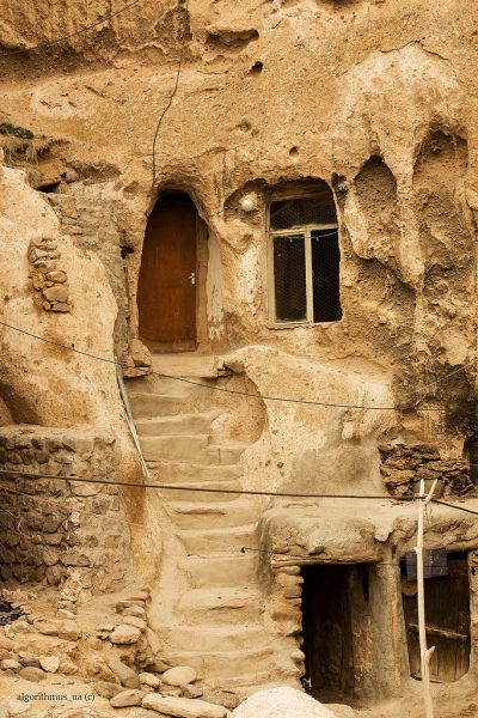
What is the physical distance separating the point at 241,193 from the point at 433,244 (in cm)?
288

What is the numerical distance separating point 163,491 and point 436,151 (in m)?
5.84

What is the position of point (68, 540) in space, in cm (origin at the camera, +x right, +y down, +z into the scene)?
(-187, 199, 1337)

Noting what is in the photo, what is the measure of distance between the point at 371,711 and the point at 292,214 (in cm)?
716

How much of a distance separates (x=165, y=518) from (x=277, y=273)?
4.45m

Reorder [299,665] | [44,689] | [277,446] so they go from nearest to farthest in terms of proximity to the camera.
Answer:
1. [44,689]
2. [299,665]
3. [277,446]

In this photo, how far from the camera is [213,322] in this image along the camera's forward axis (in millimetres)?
18062

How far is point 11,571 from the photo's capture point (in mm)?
13773

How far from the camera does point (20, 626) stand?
479 inches

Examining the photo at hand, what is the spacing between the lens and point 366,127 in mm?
16391

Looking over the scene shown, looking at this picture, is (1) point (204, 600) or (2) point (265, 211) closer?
(1) point (204, 600)

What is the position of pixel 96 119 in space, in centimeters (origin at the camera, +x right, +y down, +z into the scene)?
(-211, -354, 1797)

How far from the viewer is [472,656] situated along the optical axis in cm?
1489

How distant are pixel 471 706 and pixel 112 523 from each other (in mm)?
4750

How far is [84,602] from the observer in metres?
13.1

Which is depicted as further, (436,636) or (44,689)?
(436,636)

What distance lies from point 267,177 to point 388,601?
616 cm

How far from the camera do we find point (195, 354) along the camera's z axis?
59.4 ft

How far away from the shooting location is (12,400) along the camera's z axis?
48.1 ft

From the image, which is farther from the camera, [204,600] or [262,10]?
[262,10]

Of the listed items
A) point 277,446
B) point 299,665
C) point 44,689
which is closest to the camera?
point 44,689

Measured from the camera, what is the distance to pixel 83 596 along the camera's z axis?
13.1 m

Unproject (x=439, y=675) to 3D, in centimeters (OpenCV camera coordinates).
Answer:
(253, 400, 1542)
